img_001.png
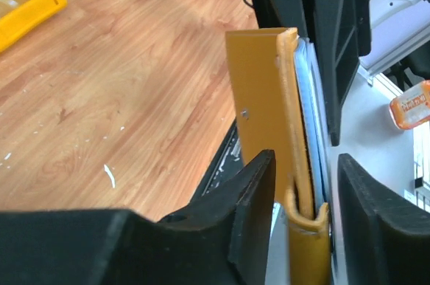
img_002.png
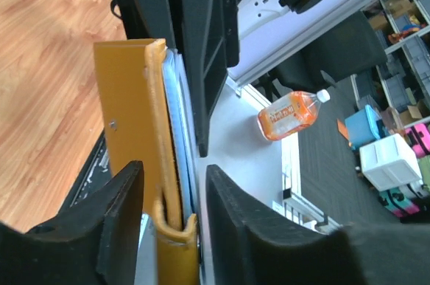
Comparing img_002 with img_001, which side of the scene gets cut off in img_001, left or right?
right
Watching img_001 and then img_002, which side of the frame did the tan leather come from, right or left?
right
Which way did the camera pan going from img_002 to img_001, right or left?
left
